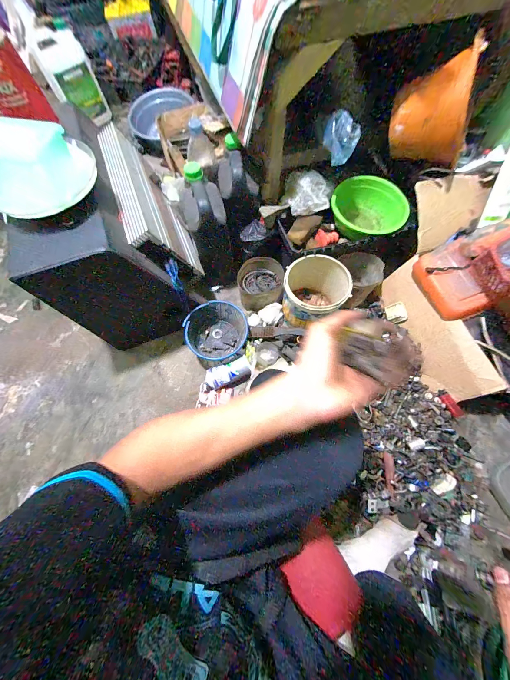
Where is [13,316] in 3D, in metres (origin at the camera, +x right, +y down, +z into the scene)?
(-0.849, -0.082, 0.886)

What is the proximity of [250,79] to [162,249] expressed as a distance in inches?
15.79

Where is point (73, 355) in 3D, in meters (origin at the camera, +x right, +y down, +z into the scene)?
(-0.591, 0.052, 0.821)

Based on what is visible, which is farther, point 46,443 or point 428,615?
point 46,443

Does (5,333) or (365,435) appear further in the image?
(5,333)

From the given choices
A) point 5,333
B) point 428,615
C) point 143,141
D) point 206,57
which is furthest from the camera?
point 143,141

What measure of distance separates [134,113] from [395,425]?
1.543 meters

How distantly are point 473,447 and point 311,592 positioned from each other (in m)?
0.605

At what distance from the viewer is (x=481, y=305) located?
634 millimetres

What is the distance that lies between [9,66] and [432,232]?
1051 mm

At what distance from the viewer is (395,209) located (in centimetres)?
79.0

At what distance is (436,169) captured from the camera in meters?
0.705

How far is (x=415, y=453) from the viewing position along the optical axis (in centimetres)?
63.9

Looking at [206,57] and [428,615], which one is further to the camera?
[206,57]

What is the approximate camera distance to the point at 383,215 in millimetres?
812

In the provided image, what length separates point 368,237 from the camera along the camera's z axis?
75.0 centimetres

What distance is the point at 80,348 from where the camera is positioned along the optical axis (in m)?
0.821

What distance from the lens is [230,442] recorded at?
265 millimetres

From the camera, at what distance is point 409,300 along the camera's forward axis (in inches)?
30.51

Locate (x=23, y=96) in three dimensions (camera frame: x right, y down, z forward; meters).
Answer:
(-0.491, -0.516, 0.533)

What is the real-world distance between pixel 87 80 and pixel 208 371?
1331mm

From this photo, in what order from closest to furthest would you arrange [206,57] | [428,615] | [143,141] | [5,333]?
[428,615] < [206,57] < [5,333] < [143,141]

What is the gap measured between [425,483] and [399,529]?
13.2cm
